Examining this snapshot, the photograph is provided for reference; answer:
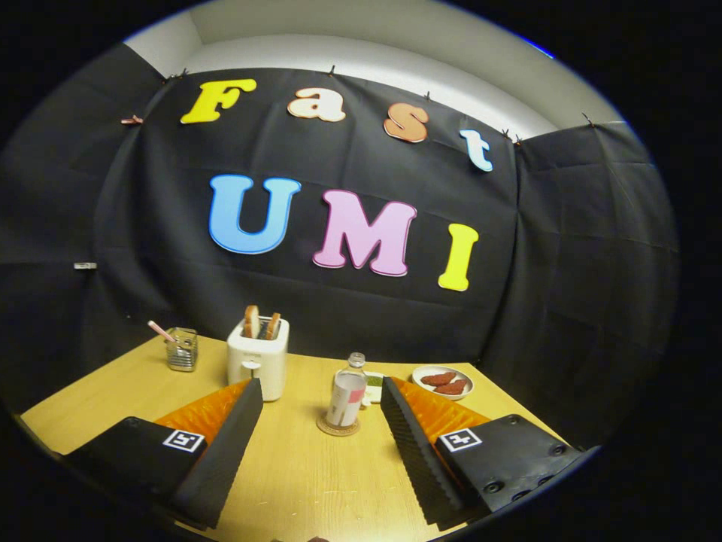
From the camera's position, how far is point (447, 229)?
37.94 inches

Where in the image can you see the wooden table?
(306, 474)

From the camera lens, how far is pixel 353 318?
0.85m

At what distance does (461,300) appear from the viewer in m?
1.01

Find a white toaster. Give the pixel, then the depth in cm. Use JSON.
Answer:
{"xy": [258, 358], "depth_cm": 40.2}

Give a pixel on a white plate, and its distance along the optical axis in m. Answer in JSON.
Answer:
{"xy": [444, 382], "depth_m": 0.627}

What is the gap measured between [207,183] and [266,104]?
457 millimetres

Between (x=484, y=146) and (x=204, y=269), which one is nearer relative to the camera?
(x=204, y=269)

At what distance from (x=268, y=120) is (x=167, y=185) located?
464mm

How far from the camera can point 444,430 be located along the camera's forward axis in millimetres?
80

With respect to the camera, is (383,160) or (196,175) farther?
(383,160)

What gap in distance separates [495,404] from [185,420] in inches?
29.33

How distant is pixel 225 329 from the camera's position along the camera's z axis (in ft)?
2.33

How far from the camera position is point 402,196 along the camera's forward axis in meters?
0.89

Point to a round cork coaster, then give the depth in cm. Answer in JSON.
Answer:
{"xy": [338, 430], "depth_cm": 37.7}

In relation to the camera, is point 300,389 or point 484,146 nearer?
point 300,389

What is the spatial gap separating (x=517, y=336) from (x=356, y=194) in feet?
3.48

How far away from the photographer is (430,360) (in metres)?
0.99

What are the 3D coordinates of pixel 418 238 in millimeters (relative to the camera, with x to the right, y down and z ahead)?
(222, -143, 919)

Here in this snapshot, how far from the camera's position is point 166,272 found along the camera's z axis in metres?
0.63

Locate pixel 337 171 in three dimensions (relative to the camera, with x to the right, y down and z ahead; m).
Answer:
(-0.074, -0.409, 0.811)

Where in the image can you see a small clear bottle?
(347, 395)

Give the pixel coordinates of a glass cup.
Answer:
(182, 351)
